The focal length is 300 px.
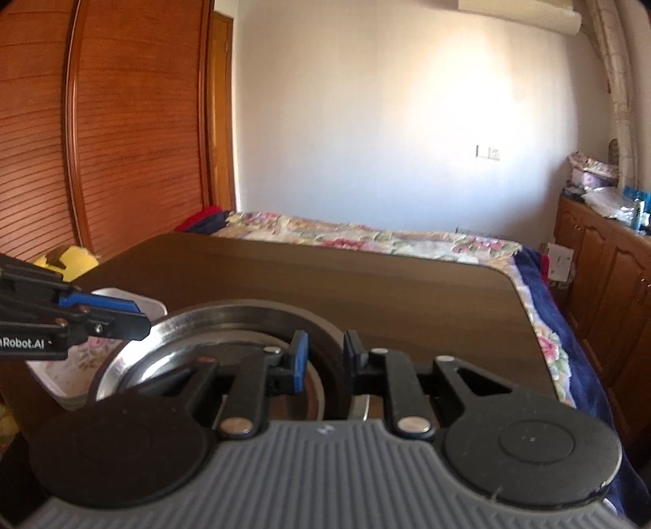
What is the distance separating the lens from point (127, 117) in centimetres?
84.2

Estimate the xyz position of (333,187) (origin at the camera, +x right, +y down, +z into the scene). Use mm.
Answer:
(48, -594, 2196)

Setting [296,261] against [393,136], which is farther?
[393,136]

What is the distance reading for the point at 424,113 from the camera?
5.824ft

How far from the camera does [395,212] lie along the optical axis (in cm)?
211.4

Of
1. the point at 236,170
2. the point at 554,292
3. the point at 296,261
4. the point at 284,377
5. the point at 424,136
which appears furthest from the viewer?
the point at 236,170

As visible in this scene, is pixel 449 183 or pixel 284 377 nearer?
pixel 284 377

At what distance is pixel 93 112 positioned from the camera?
69.3 centimetres

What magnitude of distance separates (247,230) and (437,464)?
139.0 centimetres

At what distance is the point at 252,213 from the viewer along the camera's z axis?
156.4cm

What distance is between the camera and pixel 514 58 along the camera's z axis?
137.9cm

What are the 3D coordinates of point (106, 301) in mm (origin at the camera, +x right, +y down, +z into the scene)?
(-141, 22, 154)

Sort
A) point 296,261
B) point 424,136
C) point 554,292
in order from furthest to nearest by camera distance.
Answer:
1. point 424,136
2. point 554,292
3. point 296,261

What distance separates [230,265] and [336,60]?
2.022 m

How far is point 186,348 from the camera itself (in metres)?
0.177

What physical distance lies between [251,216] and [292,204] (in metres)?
0.865

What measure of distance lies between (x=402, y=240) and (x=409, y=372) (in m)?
1.284

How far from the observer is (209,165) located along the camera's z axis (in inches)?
52.91

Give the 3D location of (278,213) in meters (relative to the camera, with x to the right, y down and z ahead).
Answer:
(-0.392, -0.444, 2.425)

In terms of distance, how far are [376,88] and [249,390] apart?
2.182 metres

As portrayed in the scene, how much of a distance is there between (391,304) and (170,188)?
117.6 cm

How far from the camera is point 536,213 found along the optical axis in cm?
174.0

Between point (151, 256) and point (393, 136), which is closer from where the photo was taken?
point (151, 256)
